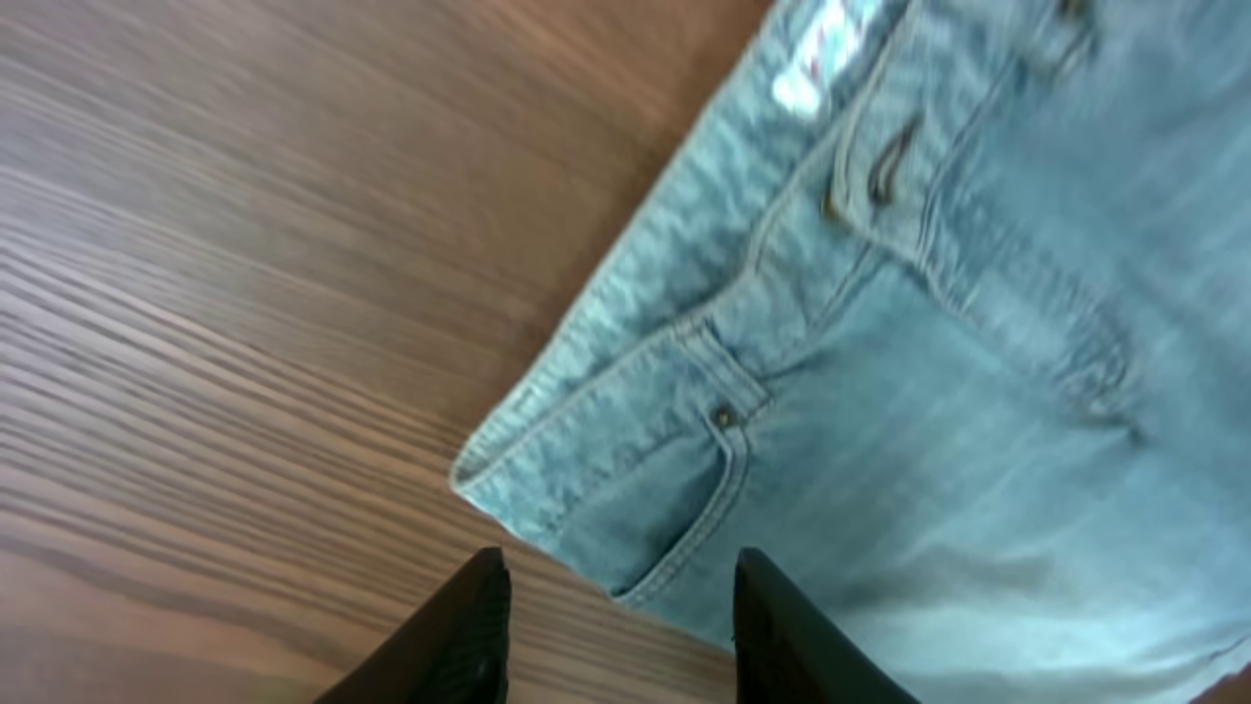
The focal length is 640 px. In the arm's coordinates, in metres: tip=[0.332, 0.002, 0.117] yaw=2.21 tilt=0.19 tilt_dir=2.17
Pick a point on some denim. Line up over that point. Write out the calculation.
Denim: at (905, 388)
Spot straight below the gripper: (551, 280)
Offset right in the image ≈ 0.131 m
Offset up in the image ≈ -0.046 m
Image right, in the arm's axes = (cos(yaw), sin(yaw)) = (cos(2.21), sin(2.21)) = (-0.597, 0.803)
Image up, in the arm's axes = (-sin(yaw), cos(yaw)) = (-0.803, -0.597)
Move = offset right × image right + offset up × image up = 0.131 × (-0.597, 0.803) + (-0.046) × (-0.803, -0.597) = (-0.041, 0.133) m
New position = tip + move = (0.332, 0.002) + (-0.041, 0.133) = (0.291, 0.135) m
Length of the move = √((-0.041)² + 0.133²) = 0.139 m
Lined up to begin with (within 0.02 m)? 0.139 ≥ 0.02, so no
